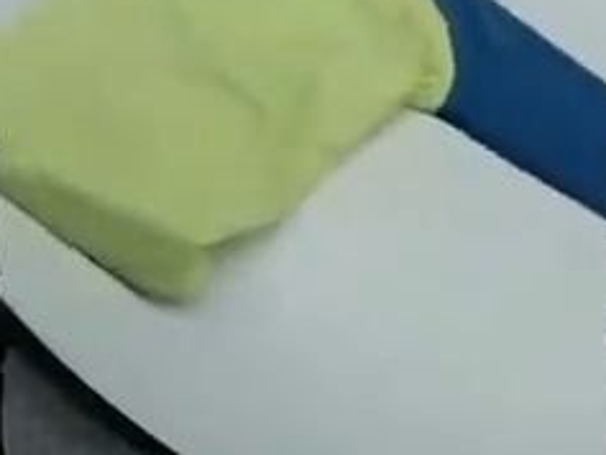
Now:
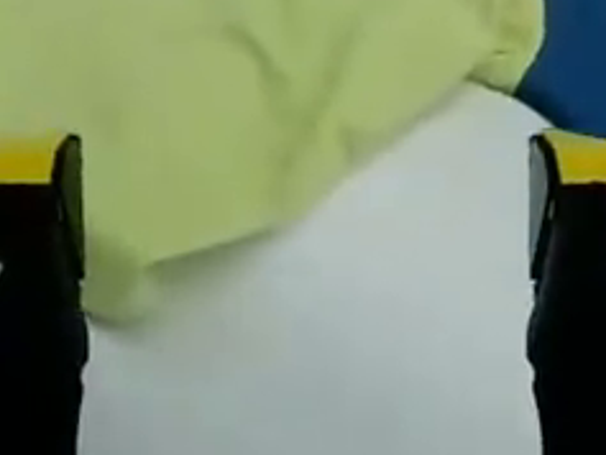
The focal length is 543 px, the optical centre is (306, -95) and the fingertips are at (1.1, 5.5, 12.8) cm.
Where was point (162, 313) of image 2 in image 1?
[206, 287]
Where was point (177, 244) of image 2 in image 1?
[216, 231]
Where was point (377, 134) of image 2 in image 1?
[341, 147]
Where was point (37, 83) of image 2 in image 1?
[51, 124]
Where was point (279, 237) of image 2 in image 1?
[281, 228]
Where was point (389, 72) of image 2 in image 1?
[344, 104]
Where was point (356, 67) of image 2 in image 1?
[318, 101]
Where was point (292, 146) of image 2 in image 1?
[279, 161]
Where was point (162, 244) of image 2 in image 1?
[205, 230]
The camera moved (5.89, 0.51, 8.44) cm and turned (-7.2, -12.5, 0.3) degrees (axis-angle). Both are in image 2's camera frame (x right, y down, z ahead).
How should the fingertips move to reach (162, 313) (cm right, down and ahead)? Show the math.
Same point in image 1: (206, 287)
Lens distortion: too large to triangulate
Depth ≈ 16.3 cm
Right of the camera ≈ -5.7 cm
Down from the camera ≈ 16.1 cm
Offset = (right, down, depth) − fingertips = (-5.7, 16.1, 16.3) − (1.1, 5.5, 12.8) = (-6.8, 10.6, 3.5) cm
Would the fingertips close on that exact spot? no
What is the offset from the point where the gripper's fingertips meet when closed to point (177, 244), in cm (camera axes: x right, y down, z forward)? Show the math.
Same point in image 1: (216, 231)
Lens distortion: noticeable, but triangulation still works here
Corrected for the turn = (216, 231) rotated by (7.2, 12.5, -0.3) degrees = (339, 141)
Parallax in x = 339 − 177 = 162 px
Pixels from centre = 339 − 306 = 33 px
Depth = (focal length × move right − pixels from centre × move ahead) ÷ parallax = (543 × 5.89 − 33 × 8.44) ÷ 162 = (3198.27 − 278.52) ÷ 162 = 2919.75 ÷ 162 = 18.0 cm
Right of the camera ≈ -5.1 cm
Down from the camera ≈ 13.4 cm
Offset = (right, down, depth) − fingertips = (-5.1, 13.4, 18.0) − (1.1, 5.5, 12.8) = (-6.2, 7.9, 5.2) cm
Would the fingertips close on that exact spot? no
